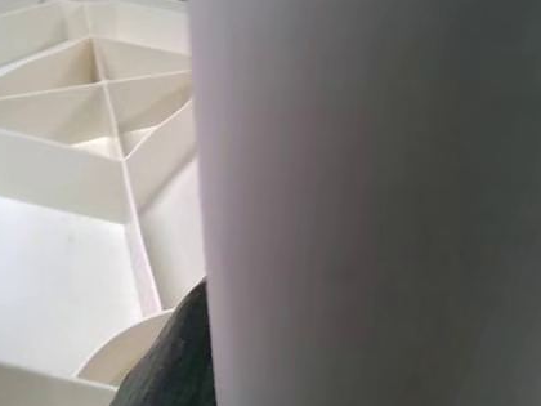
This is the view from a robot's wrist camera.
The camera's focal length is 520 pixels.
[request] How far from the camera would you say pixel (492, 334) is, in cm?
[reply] Roughly 4.7 cm.
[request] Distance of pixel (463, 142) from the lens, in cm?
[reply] Roughly 4.1 cm.
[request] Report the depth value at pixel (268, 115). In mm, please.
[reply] Roughly 48 mm.
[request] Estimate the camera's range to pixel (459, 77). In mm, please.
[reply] Roughly 40 mm.
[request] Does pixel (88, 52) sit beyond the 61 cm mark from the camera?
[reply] No.
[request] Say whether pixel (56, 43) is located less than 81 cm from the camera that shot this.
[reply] Yes.
